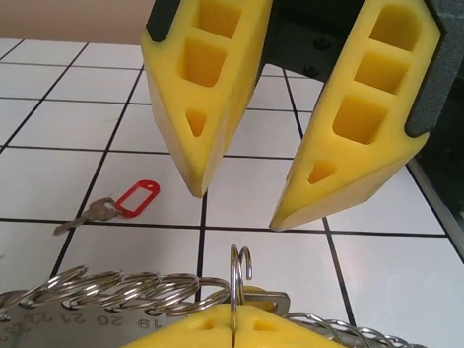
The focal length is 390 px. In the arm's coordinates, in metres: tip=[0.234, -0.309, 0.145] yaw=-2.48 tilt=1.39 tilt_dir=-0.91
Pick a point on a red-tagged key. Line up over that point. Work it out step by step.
Red-tagged key: pixel (127, 203)
Where the gripper would land: below the picture
Error right in the picture ~ -0.083 m
Error up in the picture ~ 0.195 m
Picture right, in the arm's axes = (cos(yaw), sin(yaw)) = (cos(-2.48), sin(-2.48)) = (-0.789, -0.614)
Picture up, in the arm's axes = (-sin(yaw), cos(yaw)) = (0.614, -0.789)
Move = error right * picture right + error up * picture up = -0.083 * (-0.789, -0.614) + 0.195 * (0.614, -0.789) = (0.185, -0.103) m
Goal = tip + move = (0.234, -0.309) + (0.185, -0.103) = (0.419, -0.412) m
Length of the move = sqrt(0.185**2 + (-0.103)**2) = 0.212 m
Lined up before moving (within 0.02 m)? 0.212 >= 0.02, so no
